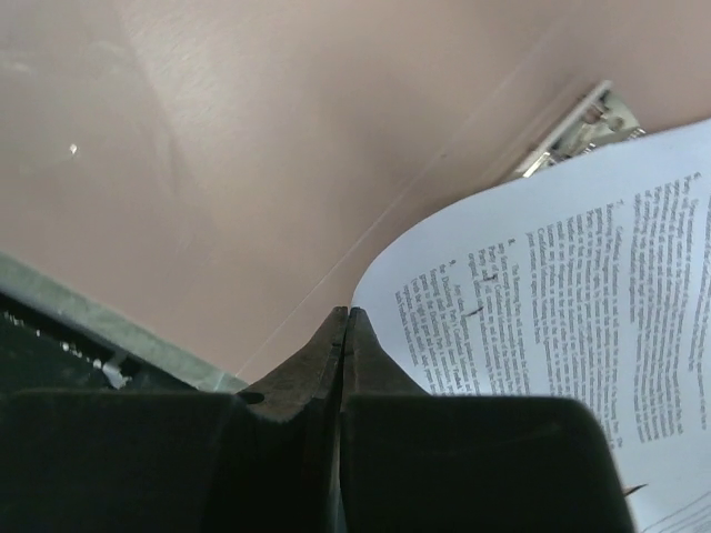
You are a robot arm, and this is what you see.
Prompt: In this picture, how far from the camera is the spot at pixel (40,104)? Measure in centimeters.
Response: Approx. 15.6 centimeters

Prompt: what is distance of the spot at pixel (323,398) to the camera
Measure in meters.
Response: Approx. 0.074 meters

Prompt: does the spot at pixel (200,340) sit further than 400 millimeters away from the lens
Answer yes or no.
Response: No

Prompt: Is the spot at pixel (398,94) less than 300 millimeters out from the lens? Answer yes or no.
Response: Yes

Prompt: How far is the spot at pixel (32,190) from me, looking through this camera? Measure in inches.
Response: Approx. 6.7 inches

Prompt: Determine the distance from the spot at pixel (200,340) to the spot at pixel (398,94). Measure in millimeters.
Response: Approx. 143 millimeters

